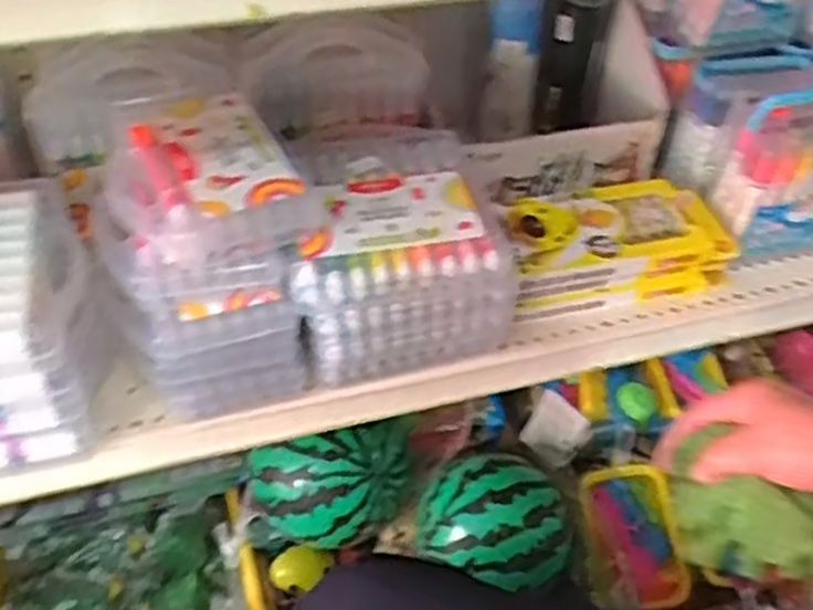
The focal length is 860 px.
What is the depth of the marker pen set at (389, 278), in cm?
61.0
